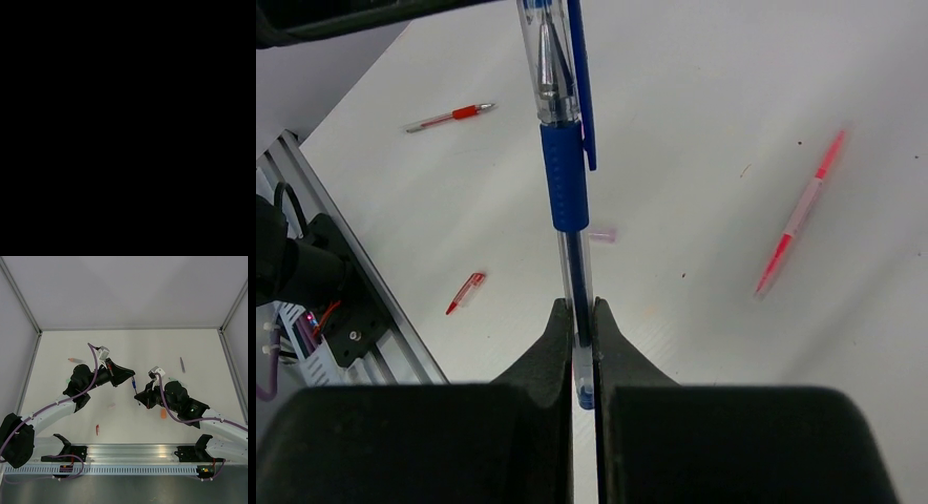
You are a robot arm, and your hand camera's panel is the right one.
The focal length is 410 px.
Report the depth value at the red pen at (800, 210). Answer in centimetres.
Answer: In this image, the depth of the red pen at (800, 210) is roughly 29.6 centimetres.
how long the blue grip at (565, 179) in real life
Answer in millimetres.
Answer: The true length of the blue grip at (565, 179), not its pixel size, is 27 millimetres.
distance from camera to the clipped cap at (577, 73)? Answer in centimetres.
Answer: The range from the camera to the clipped cap at (577, 73) is 9.0 centimetres.
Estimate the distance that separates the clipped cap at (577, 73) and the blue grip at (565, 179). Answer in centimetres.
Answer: Measured in 3D, the distance from the clipped cap at (577, 73) to the blue grip at (565, 179) is 2.4 centimetres.
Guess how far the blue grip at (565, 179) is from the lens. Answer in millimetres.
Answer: The distance between the lens and the blue grip at (565, 179) is 99 millimetres.
